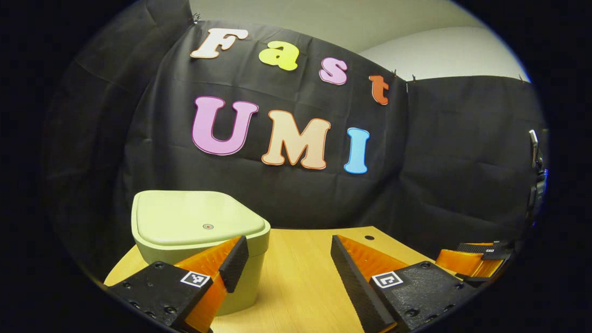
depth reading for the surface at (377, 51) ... 1307 millimetres.
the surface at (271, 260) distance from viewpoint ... 467 millimetres.
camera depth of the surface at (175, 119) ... 596 millimetres.
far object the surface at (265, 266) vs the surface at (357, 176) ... The surface at (357, 176).
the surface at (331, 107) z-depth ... 825 millimetres.
